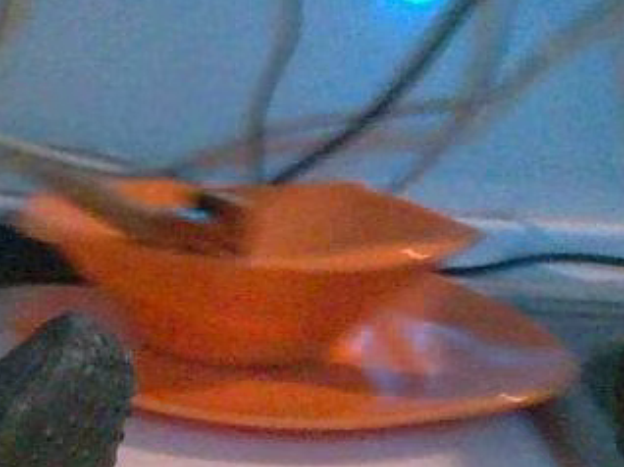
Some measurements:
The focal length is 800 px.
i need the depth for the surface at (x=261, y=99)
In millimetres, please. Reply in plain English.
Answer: Close to 500 millimetres.
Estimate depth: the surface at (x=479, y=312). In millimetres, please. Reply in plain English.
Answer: Looks like 403 millimetres.
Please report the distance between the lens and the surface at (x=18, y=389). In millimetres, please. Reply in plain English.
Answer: Estimated at 77 millimetres.
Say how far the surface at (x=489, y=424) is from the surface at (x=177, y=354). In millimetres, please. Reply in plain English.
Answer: Looks like 132 millimetres.
